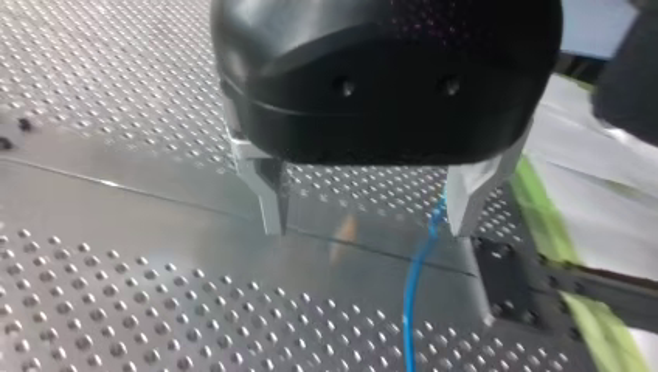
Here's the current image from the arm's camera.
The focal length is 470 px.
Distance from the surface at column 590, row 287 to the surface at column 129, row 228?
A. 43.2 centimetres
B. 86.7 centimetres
A.
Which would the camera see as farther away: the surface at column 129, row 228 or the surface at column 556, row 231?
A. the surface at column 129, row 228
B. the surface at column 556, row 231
B.
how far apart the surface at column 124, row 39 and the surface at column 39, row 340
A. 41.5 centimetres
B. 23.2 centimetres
A.
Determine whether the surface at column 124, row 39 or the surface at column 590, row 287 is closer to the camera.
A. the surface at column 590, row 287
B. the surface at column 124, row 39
A.
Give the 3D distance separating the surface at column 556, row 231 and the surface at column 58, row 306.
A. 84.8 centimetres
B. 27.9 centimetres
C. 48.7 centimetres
C.
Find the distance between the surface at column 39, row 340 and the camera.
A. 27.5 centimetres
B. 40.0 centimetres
A.
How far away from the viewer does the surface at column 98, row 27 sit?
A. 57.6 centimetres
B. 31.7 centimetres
A.
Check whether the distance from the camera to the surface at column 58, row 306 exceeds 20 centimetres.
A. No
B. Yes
B.
